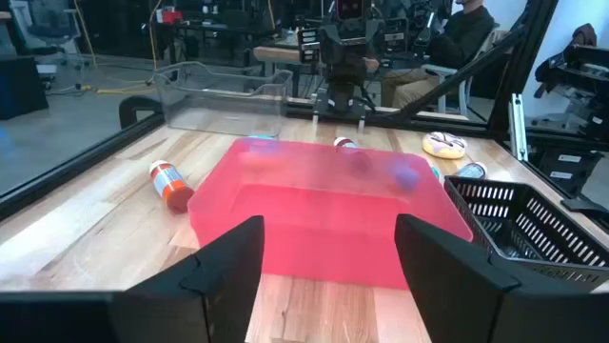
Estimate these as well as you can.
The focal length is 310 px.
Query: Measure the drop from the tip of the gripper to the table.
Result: 15.8 centimetres
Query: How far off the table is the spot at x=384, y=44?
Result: 18.9 centimetres
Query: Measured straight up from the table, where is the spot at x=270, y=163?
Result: 3.5 centimetres
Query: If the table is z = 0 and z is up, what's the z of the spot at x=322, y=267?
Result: 1.7 centimetres
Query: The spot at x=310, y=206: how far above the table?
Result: 0.0 centimetres
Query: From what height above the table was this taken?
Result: 22.4 centimetres
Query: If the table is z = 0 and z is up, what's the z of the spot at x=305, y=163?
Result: 3.9 centimetres
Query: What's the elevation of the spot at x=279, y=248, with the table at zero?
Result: 3.6 centimetres
